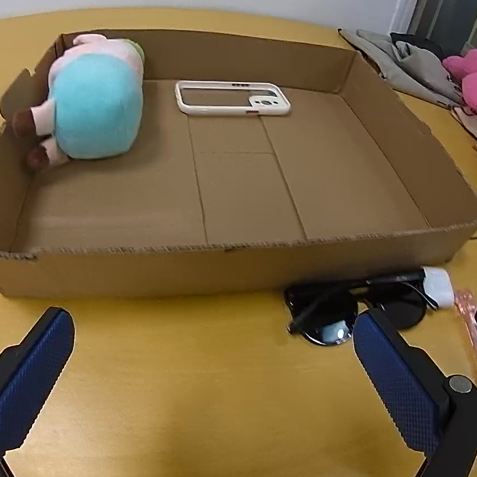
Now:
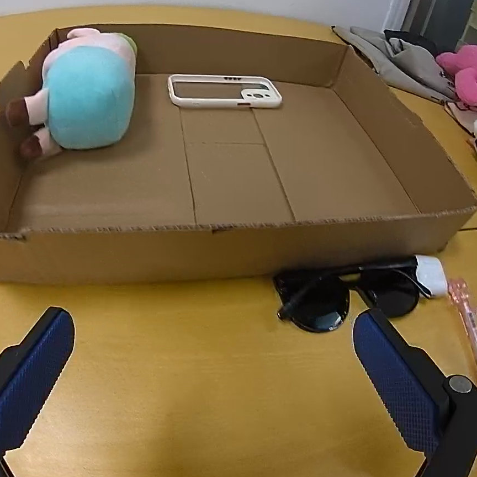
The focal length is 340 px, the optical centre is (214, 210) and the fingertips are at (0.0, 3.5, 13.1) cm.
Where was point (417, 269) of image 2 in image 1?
[424, 281]
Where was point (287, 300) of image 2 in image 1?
[297, 314]
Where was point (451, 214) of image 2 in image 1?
[460, 228]
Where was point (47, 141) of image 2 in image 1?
[54, 151]
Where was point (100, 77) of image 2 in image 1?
[108, 86]
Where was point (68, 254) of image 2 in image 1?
[79, 272]
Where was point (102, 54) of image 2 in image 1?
[110, 63]
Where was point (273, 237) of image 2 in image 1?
[284, 254]
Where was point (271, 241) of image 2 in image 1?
[282, 258]
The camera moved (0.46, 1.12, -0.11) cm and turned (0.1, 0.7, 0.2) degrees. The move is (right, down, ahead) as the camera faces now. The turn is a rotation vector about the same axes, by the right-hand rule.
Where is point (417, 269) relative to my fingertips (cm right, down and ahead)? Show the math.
In image 1: (424, 281)
Lens distortion: too large to triangulate
Depth by eye ≈ 27.2 cm
Right of the camera ≈ 18.9 cm
Down from the camera ≈ 5.5 cm
From the fingertips = (right, down, depth) - fingertips = (18.9, 5.5, 27.2) - (0.0, 3.5, 13.1) = (18.9, 2.0, 14.1) cm
Between the fingers? no
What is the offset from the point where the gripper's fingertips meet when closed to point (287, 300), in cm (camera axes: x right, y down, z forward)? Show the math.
In image 1: (297, 314)
Lens distortion: too large to triangulate
Depth by eye ≈ 25.0 cm
Right of the camera ≈ 5.6 cm
Down from the camera ≈ 6.9 cm
From the fingertips = (right, down, depth) - fingertips = (5.6, 6.9, 25.0) - (0.0, 3.5, 13.1) = (5.6, 3.4, 11.9) cm
Between the fingers? no
